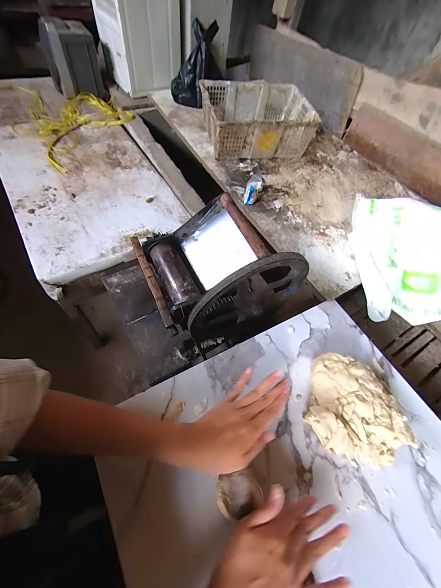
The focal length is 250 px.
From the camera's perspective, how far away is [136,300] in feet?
2.284

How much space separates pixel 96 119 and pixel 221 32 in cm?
79.0

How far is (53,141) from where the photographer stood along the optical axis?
3.518 feet

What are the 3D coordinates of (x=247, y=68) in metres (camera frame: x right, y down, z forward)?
(0.177, -1.477, 1.625)

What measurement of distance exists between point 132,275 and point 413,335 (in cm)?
104.3

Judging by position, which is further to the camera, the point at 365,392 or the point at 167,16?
the point at 167,16

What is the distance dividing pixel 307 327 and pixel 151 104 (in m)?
1.413

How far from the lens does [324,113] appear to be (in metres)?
1.378

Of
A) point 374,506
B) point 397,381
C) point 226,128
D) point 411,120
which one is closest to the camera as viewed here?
point 374,506

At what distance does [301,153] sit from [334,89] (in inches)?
15.37

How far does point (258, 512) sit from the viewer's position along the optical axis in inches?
10.80

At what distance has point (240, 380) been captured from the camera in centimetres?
36.6

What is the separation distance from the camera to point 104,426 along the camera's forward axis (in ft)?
0.957

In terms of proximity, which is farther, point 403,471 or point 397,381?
point 397,381

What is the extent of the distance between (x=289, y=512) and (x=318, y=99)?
1.689 meters

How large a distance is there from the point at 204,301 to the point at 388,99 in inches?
54.00

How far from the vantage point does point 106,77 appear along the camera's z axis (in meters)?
1.390

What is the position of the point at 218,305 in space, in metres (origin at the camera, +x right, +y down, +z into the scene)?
(-0.004, 0.022, 0.470)

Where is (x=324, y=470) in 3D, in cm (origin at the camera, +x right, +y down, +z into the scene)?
(14.9, 25.2, 35.4)

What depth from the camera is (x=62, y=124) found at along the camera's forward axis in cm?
114.4

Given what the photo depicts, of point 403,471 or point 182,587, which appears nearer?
point 182,587

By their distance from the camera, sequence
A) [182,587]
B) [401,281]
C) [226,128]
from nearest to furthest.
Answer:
[182,587] < [401,281] < [226,128]

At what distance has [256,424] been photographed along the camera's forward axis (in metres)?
0.321
